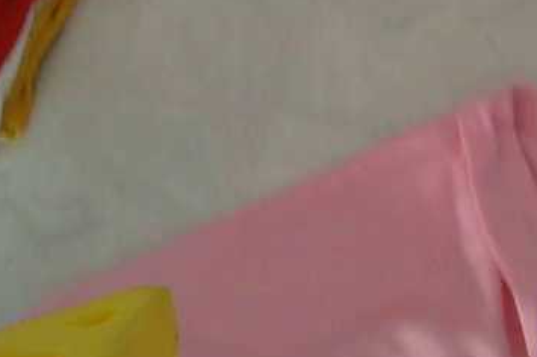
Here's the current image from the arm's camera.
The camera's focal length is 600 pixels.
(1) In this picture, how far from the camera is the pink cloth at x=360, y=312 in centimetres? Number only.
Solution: 34.5
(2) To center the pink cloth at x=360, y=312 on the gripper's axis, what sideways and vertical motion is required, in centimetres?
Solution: 0.5 to the right / 19.5 down
